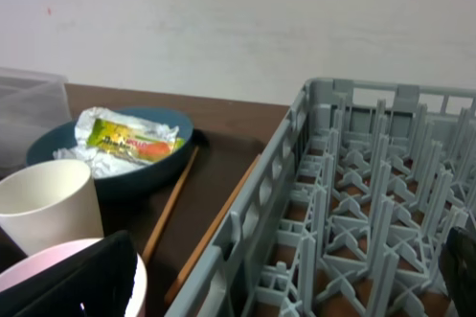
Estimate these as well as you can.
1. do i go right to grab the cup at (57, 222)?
no
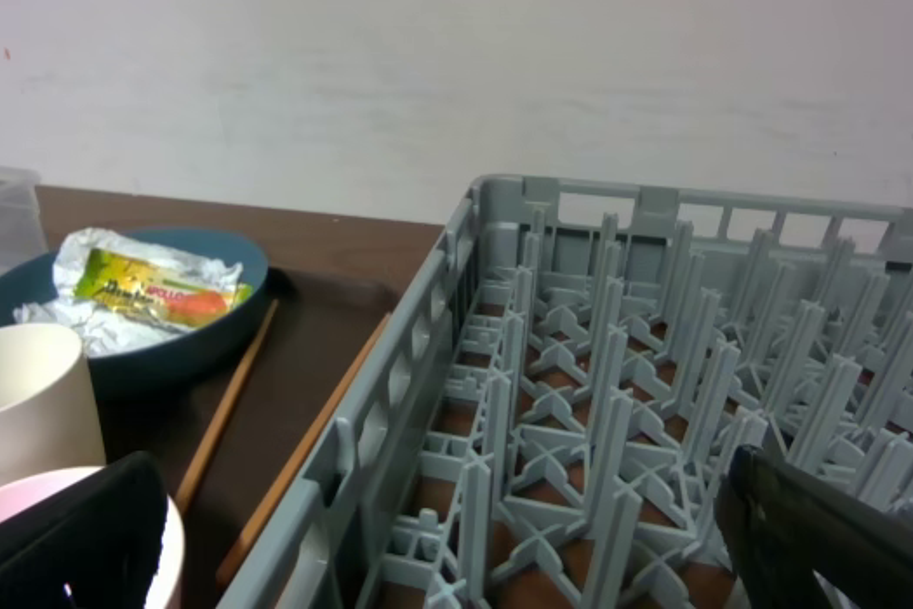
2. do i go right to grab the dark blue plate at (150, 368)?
no
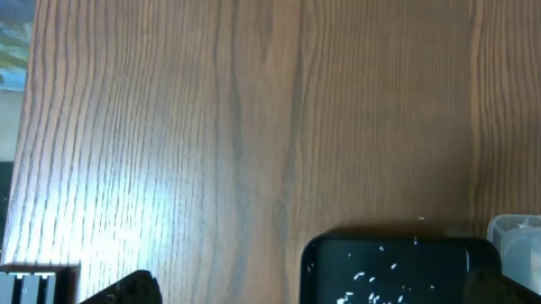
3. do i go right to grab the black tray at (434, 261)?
yes
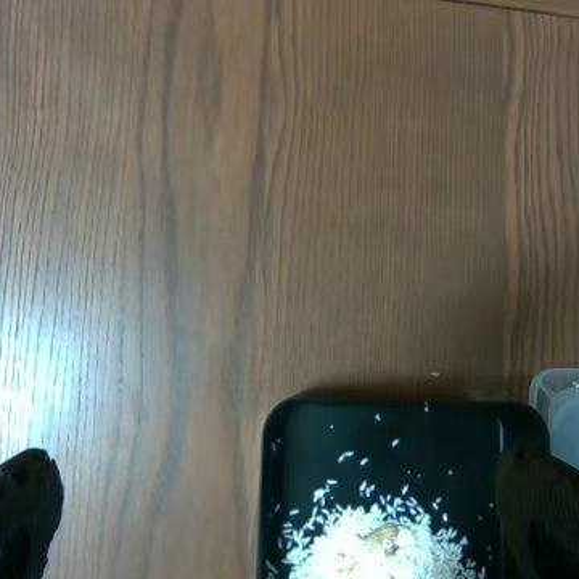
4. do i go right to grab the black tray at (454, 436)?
yes
